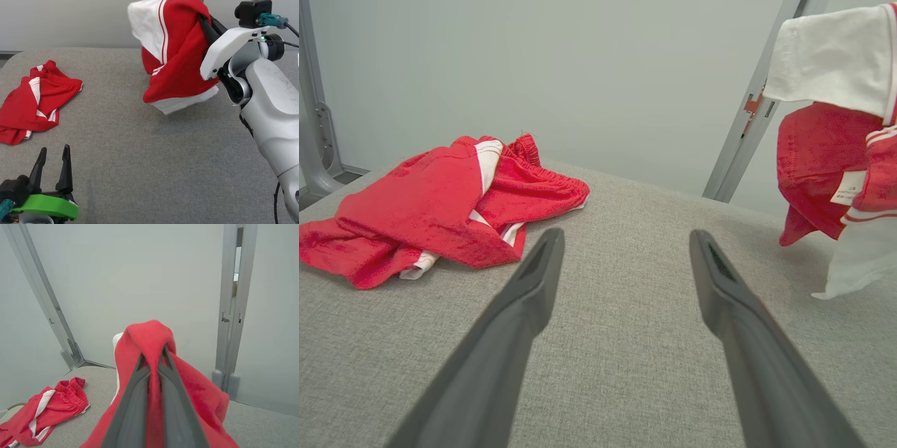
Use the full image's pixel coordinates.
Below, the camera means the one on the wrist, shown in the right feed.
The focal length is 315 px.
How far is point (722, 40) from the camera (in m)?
0.616
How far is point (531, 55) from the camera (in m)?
0.658
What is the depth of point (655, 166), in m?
0.762
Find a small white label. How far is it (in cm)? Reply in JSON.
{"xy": [846, 188], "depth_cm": 25.5}
